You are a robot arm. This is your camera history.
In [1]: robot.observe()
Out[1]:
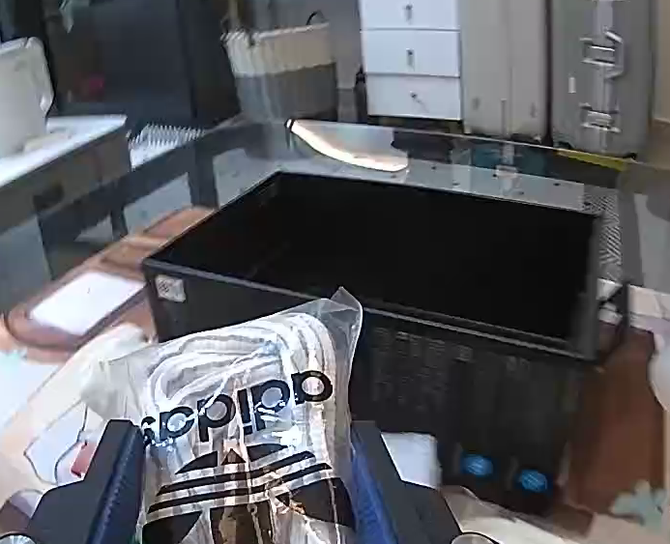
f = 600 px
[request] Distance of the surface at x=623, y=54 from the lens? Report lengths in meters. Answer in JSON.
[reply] {"result_m": 1.576}
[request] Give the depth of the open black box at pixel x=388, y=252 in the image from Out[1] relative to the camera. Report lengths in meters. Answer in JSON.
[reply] {"result_m": 0.309}
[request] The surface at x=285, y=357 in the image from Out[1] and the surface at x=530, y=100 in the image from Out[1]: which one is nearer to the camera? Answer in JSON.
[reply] {"result": "surface at x=285, y=357 in the image from Out[1]"}
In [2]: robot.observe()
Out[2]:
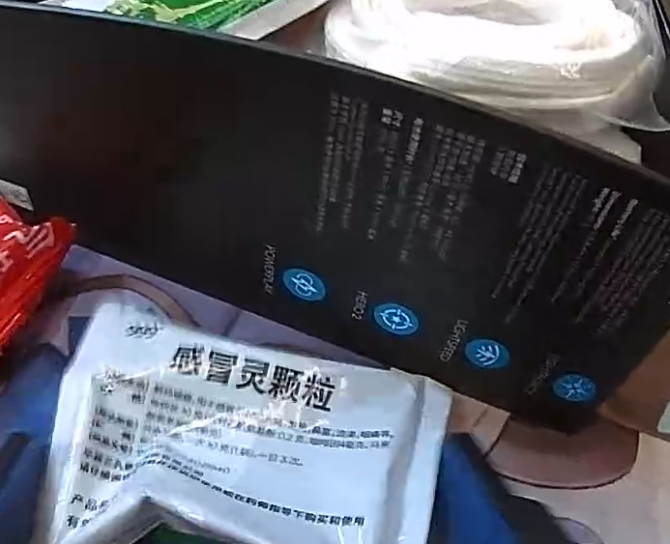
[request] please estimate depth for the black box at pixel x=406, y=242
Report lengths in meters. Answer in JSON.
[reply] {"result_m": 0.108}
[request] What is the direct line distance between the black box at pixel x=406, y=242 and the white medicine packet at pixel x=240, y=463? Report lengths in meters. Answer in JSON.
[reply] {"result_m": 0.051}
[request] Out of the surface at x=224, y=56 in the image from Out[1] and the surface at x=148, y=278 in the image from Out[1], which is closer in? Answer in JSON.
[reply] {"result": "surface at x=148, y=278 in the image from Out[1]"}
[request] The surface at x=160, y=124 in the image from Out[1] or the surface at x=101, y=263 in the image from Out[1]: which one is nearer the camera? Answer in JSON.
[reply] {"result": "surface at x=101, y=263 in the image from Out[1]"}
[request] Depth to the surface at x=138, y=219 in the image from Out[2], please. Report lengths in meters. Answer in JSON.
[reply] {"result_m": 0.132}
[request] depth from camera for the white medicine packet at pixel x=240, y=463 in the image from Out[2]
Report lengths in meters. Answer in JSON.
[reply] {"result_m": 0.106}
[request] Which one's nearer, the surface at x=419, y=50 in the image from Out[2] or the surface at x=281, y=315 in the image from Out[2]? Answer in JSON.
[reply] {"result": "surface at x=419, y=50 in the image from Out[2]"}
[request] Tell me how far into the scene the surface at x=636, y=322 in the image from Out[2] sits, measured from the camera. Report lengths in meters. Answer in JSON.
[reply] {"result_m": 0.101}
